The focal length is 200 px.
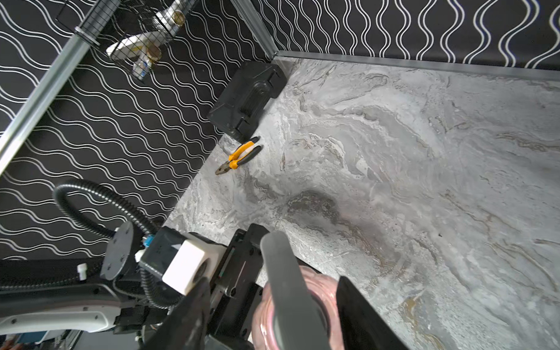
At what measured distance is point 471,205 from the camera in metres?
0.302

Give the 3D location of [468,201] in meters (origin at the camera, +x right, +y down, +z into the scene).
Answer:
(0.274, 0.036, 0.305)

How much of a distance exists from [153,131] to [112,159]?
13.3 centimetres

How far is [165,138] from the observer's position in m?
0.647

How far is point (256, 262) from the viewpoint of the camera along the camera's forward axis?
0.749 feet

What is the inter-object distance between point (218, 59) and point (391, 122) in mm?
559

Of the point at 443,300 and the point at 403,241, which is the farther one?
the point at 403,241

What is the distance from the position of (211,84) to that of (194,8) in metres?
0.193

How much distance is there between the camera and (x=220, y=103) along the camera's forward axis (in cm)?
66.5

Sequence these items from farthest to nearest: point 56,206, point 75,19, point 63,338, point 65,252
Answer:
1. point 63,338
2. point 65,252
3. point 56,206
4. point 75,19

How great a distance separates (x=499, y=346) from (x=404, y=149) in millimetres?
265

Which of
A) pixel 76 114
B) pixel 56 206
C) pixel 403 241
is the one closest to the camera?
pixel 403 241

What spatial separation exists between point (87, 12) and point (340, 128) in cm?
61.2

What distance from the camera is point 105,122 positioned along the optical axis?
0.535 meters

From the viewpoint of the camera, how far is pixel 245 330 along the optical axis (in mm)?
206

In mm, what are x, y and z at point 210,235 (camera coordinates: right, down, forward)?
(-190, 153, 551)

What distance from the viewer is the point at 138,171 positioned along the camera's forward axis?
0.631 metres

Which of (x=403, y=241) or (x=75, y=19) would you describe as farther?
(x=75, y=19)

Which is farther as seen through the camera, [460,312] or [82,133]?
[82,133]

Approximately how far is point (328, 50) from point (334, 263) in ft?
1.779

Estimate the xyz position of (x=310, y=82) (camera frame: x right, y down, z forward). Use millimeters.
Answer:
(85, -244, 576)

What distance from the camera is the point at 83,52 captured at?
43.8cm

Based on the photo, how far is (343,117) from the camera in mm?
474
